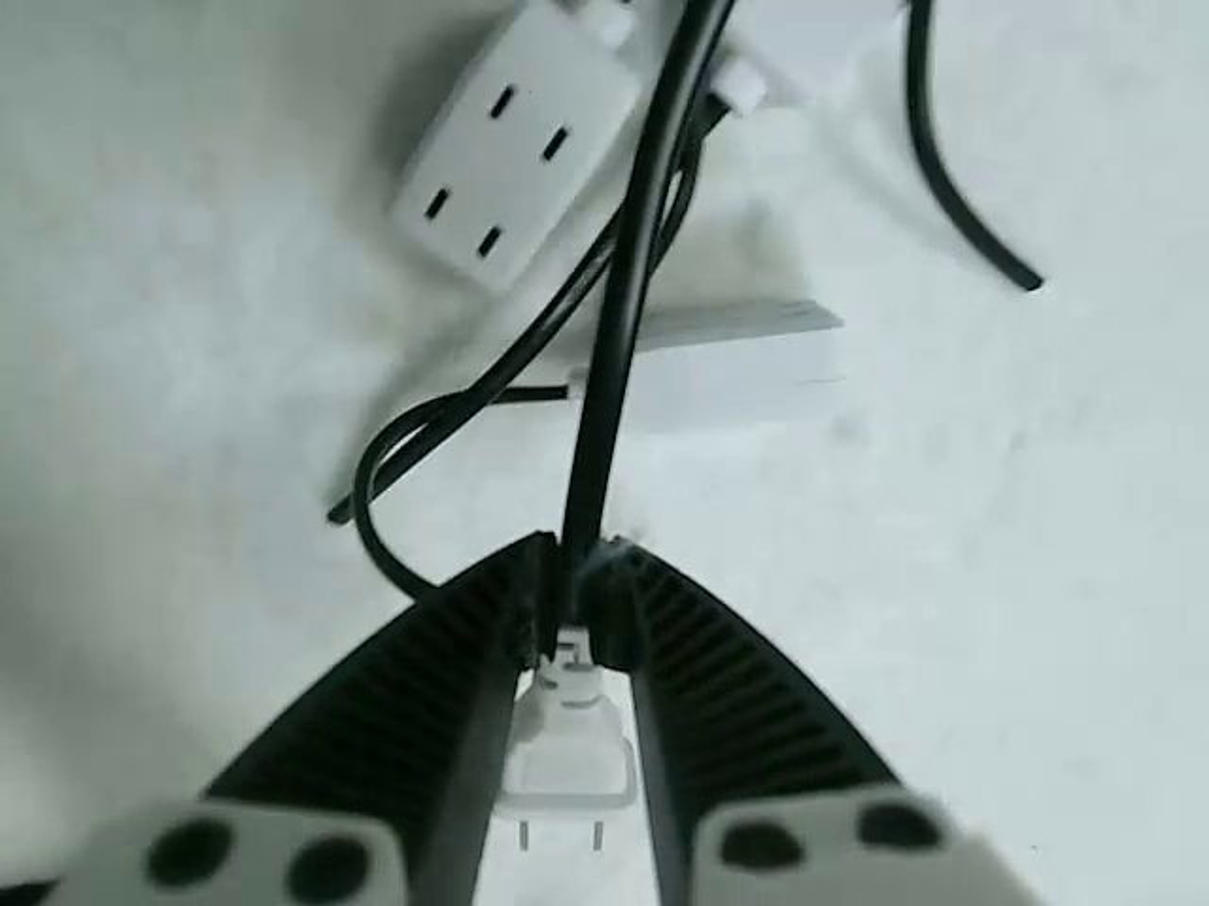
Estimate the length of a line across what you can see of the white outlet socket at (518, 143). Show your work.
Actual size ≈ 3.1 cm
Edge pixels: (450, 95), (582, 189)
Apparent size = √((582 − 450)² + (189 − 95)²) = 162 px
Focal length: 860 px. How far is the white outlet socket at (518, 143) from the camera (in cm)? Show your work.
Depth = focal length × actual size ÷ apparent size = 860 × 3.1 ÷ 162 = 16.5 cm
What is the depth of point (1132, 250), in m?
0.19
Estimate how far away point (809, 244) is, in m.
0.19
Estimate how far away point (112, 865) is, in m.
0.07
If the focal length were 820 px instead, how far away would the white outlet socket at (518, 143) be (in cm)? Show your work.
Depth = focal length × actual size ÷ apparent size = 820 × 3.1 ÷ 162 = 15.7 cm
